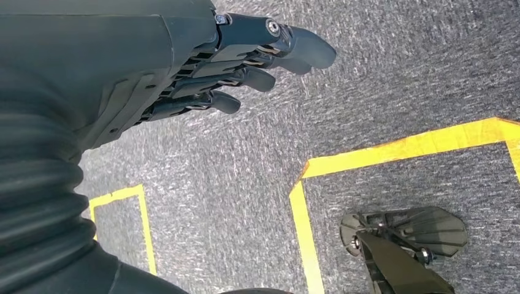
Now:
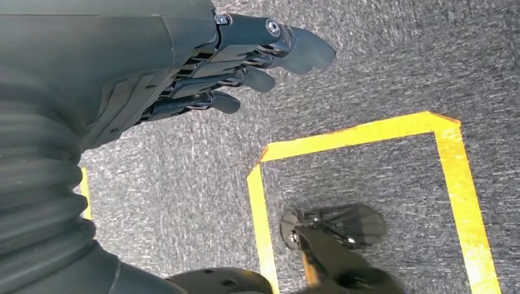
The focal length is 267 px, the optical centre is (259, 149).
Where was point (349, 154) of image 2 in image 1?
[399, 169]
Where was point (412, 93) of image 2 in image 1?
[473, 97]
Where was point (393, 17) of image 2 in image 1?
[444, 10]
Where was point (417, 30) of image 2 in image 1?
[476, 23]
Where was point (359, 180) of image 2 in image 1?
[412, 198]
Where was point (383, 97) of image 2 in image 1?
[436, 103]
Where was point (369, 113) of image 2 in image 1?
[420, 122]
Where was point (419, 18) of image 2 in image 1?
[477, 7]
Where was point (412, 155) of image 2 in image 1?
[478, 170]
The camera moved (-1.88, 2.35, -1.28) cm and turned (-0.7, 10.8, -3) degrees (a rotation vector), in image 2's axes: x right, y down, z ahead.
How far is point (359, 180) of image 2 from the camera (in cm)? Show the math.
Match in image 1: (412, 198)
Lens distortion: small
Corrected for the turn = (412, 198) rotated by (0.7, -10.8, 3) degrees = (348, 197)
Parallax in y = 197 - 180 = 17 px
Pixels from centre = 197 - 149 = 48 px
Depth = (focal length * move down - pixels from centre * move ahead) / parallax = (267 * 2.35 - 48 * (-1.28)) / 17 = (627.45 - (-61.44)) / 17 = 688.89 / 17 = 40.5 cm
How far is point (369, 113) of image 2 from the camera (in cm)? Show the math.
Match in image 1: (420, 122)
Lens distortion: small
Corrected for the turn = (420, 122) rotated by (0.7, -10.8, 3) degrees = (359, 128)
Parallax in y = 128 - 113 = 15 px
Pixels from centre = 128 - 149 = -21 px
Depth = (focal length * move down - pixels from centre * move ahead) / parallax = (267 * 2.35 - (-21) * (-1.28)) / 15 = (627.45 - 26.88) / 15 = 600.57 / 15 = 40.0 cm
